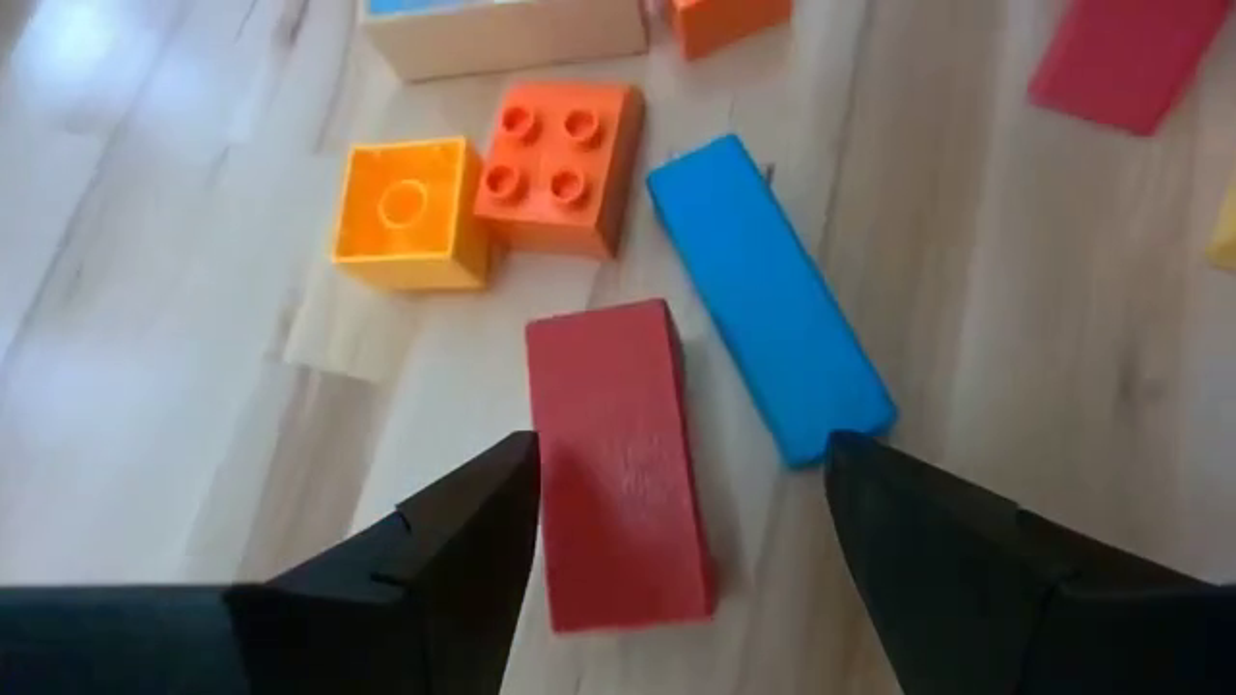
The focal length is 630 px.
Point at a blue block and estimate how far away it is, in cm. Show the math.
Pixel: (786, 334)
Edges: (717, 328), (820, 275)
Size in pixels = sqrt((820 - 717)**2 + (328 - 275)**2) = 116 px
Actual size ~ 2.5 cm
Depth = focal length * actual size / size in pixels = 630 * 2.5 / 116 = 13.6 cm
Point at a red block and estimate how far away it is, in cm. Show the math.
Pixel: (628, 578)
Edges: (595, 311), (635, 625)
Size in pixels = sqrt((635 - 595)**2 + (625 - 311)**2) = 317 px
Actual size ~ 5.9 cm
Depth = focal length * actual size / size in pixels = 630 * 5.9 / 317 = 11.7 cm
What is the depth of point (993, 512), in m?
0.073
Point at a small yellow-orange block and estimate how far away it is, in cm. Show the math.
Pixel: (410, 234)
Edges: (411, 143), (411, 288)
Size in pixels = 288 - 143 = 145 px
Actual size ~ 3.5 cm
Depth = focal length * actual size / size in pixels = 630 * 3.5 / 145 = 15.2 cm
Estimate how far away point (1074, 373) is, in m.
0.134
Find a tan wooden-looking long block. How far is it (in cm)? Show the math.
Pixel: (487, 37)
Edges: (372, 41), (646, 38)
Size in pixels = sqrt((646 - 372)**2 + (41 - 38)**2) = 274 px
Actual size ~ 7.6 cm
Depth = focal length * actual size / size in pixels = 630 * 7.6 / 274 = 17.5 cm
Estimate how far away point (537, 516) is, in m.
0.101
